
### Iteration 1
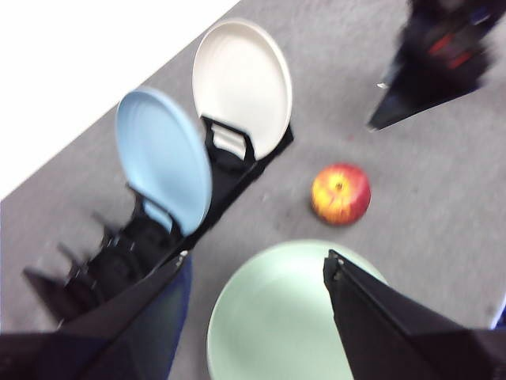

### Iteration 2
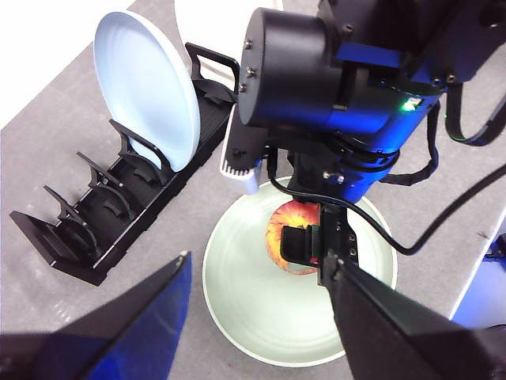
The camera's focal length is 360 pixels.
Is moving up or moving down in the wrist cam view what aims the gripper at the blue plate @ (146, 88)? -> Camera frame says up.
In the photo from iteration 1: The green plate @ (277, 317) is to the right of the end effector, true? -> Yes.
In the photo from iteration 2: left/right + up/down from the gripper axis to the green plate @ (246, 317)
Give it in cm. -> Approximately 1.3 cm to the left and 18.3 cm down.
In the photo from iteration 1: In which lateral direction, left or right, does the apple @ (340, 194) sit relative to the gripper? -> Right for the apple @ (340, 194).
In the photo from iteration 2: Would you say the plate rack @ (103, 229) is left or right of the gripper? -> I'd say left.
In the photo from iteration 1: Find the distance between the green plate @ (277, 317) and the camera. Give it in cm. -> The green plate @ (277, 317) sits about 41.0 cm away.
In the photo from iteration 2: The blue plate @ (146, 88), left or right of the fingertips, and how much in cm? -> It comes to 14.6 cm to the left.
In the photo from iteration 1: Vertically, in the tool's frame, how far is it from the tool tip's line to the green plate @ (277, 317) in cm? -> Shift 20.8 cm down to line up.
